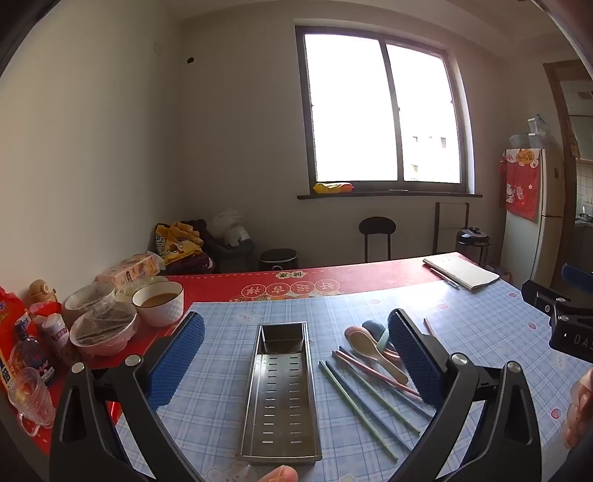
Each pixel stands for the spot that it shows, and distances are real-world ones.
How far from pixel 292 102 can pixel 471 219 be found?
166.1 centimetres

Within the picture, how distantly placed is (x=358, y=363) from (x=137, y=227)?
3.422ft

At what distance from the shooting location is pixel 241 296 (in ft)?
2.069

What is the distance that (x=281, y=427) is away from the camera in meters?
0.240

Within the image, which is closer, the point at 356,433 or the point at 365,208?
the point at 356,433

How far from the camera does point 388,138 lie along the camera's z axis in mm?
1452

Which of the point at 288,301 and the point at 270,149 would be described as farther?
the point at 270,149

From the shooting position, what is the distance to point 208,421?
0.795ft

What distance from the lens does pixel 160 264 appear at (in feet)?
2.726

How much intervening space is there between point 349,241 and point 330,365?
121.1cm

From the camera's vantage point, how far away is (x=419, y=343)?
0.074 metres

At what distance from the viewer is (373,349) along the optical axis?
14.23 inches

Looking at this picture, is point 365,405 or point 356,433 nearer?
point 356,433

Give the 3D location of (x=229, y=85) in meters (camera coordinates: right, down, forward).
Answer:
(-0.439, -1.083, 1.206)

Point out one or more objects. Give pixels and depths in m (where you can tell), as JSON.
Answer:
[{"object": "long perforated metal tray", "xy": [282, 393], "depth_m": 0.301}, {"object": "glass cup", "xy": [27, 396]}]

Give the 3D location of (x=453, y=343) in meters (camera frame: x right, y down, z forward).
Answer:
(0.314, 0.191, 0.340)

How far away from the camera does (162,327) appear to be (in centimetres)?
46.9

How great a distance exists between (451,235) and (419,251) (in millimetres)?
331
